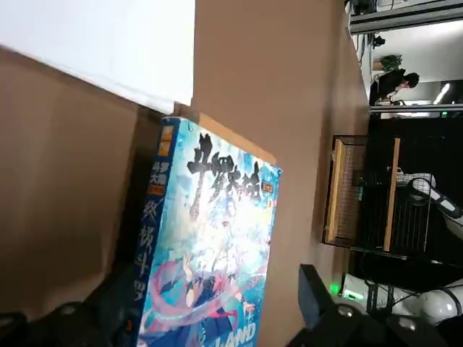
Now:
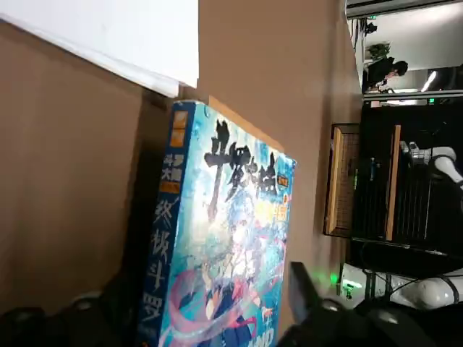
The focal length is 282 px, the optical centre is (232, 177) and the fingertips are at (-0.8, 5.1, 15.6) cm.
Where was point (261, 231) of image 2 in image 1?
[244, 233]
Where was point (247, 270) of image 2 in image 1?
[229, 267]
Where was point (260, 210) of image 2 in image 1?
[243, 213]
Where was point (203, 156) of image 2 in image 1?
[186, 164]
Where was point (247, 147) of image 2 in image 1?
[230, 156]
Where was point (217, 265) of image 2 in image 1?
[198, 259]
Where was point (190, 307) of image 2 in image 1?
[171, 294]
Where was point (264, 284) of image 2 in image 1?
[246, 281]
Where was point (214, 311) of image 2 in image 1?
[194, 300]
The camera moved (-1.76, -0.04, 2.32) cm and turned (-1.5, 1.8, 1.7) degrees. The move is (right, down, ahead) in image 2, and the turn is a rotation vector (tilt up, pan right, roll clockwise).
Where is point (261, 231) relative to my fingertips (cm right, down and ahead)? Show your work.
Match in image 1: (244, 233)
Lens distortion: small
With the camera's turn undone = (244, 233) rotated by (1.5, -1.8, -1.7) degrees = (237, 225)
Disparity in x = 237 - 261 = -24 px
Pixels from centre = 237 - 232 = 5 px
Depth = (focal length * move right - pixels from centre * move ahead) / disparity = (282 * (-1.76) - 5 * 2.32) / (-24) = (-496.32 - 11.6) / (-24) = -507.92 / (-24) = 21.2 cm
Right of the camera = (x - centre x) * depth / focal length = (261 - 232) * 21.2 / 282 = 2.2 cm
Down from the camera = (y - centre y) * depth / focal length = (231 - 177) * 21.2 / 282 = 4.1 cm
From the fingertips = (right, down, depth) - fingertips = (2.2, 4.1, 21.2) - (-0.8, 5.1, 15.6) = (3.0, -1.0, 5.6) cm
If I closed now, would that point be between the fingertips? no
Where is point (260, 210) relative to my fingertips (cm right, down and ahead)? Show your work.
Match in image 1: (243, 213)
Lens distortion: small
With the camera's turn undone = (243, 213) rotated by (1.5, -1.8, -1.7) degrees = (235, 205)
Disparity in x = 235 - 260 = -25 px
Pixels from centre = 235 - 232 = 3 px
Depth = (focal length * move right - pixels from centre * move ahead) / disparity = (282 * (-1.76) - 3 * 2.32) / (-25) = (-496.32 - 6.96) / (-25) = -503.28 / (-25) = 20.1 cm
Right of the camera = (x - centre x) * depth / focal length = (260 - 232) * 20.1 / 282 = 2.0 cm
Down from the camera = (y - centre y) * depth / focal length = (210 - 177) * 20.1 / 282 = 2.4 cm
From the fingertips = (right, down, depth) - fingertips = (2.0, 2.4, 20.1) - (-0.8, 5.1, 15.6) = (2.8, -2.7, 4.5) cm
If I closed now, would that point be between the fingertips? no
